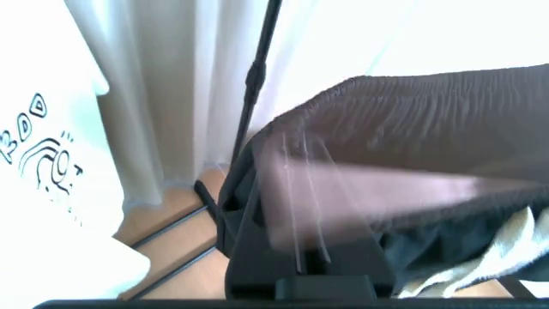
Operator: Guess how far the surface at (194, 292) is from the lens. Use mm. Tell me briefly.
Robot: The surface at (194, 292) sits 1044 millimeters from the camera.
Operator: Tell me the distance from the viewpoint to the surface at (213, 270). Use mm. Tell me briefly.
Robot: The z-distance from the camera to the surface at (213, 270) is 1103 millimeters.
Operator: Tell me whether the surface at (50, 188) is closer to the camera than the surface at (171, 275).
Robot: Yes
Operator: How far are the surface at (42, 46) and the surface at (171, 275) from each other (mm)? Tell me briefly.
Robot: Between the surface at (42, 46) and the surface at (171, 275), the distance is 922 millimeters.
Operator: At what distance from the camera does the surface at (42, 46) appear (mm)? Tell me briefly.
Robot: The surface at (42, 46) appears at a camera distance of 370 millimeters.
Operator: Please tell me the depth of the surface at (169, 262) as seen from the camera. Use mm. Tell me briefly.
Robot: From the viewpoint of this photo, the surface at (169, 262) is 1085 millimeters away.
